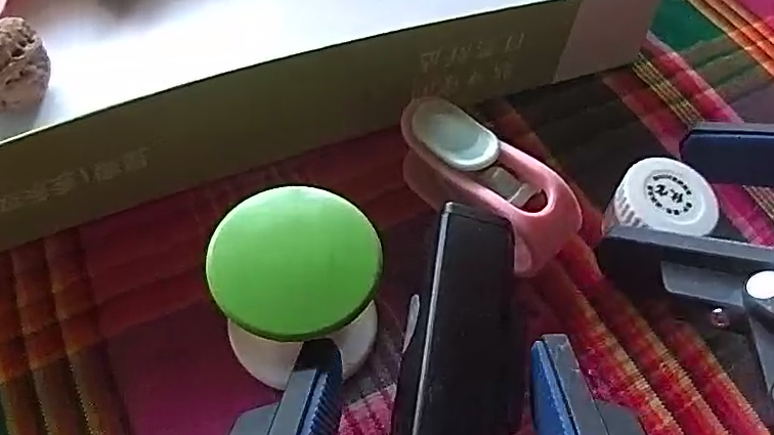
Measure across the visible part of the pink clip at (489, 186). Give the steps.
True size ≈ 5.0 cm
Edge pixels: (401, 116), (563, 246)
Size in the image = √((563 - 401)² + (246 - 116)²) = 208 px
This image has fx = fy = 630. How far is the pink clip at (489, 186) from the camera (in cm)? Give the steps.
Depth = focal length × true size / size in the image = 630 × 5.0 / 208 = 15.1 cm
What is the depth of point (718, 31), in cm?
23.4
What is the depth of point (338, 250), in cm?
11.8
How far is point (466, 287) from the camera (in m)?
0.121
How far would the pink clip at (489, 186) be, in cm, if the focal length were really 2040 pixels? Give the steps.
Depth = focal length × true size / size in the image = 2040 × 5.0 / 208 = 49.0 cm
